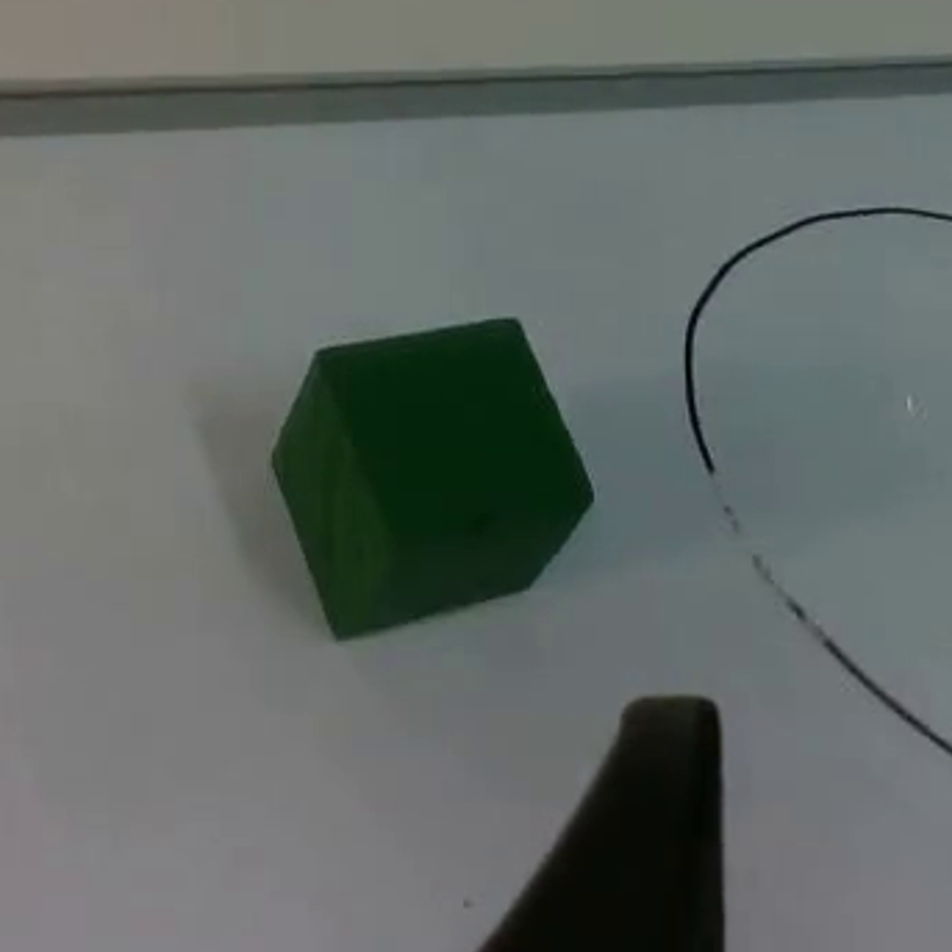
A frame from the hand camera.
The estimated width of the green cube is 6.7 centimeters.
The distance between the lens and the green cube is 36.3 centimeters.
